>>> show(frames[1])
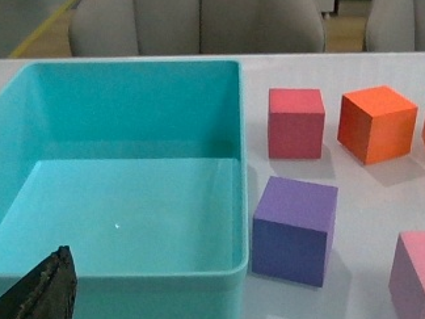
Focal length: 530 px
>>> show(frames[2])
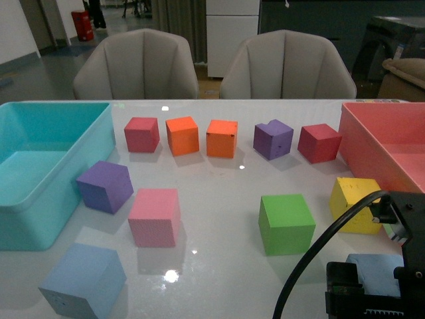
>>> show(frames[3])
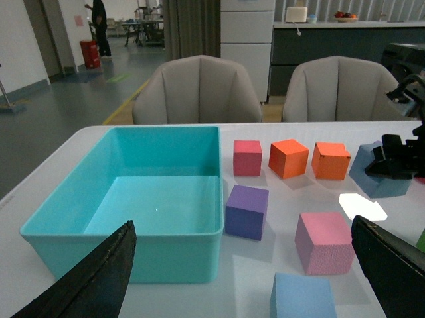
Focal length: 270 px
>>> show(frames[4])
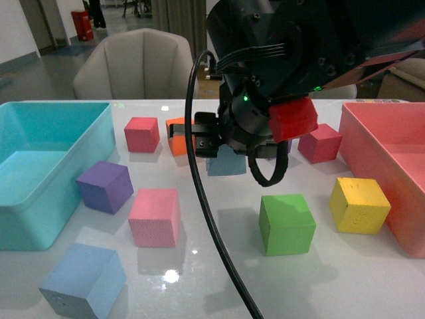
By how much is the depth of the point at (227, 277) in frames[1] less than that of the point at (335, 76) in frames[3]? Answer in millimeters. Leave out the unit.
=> 699
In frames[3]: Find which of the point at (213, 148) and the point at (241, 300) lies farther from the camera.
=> point at (213, 148)
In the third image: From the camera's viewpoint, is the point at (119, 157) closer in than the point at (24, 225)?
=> No
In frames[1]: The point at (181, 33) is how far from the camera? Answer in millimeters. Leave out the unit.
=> 1047
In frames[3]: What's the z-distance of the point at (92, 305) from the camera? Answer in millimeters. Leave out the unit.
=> 71
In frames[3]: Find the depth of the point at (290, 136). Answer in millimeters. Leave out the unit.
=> 762
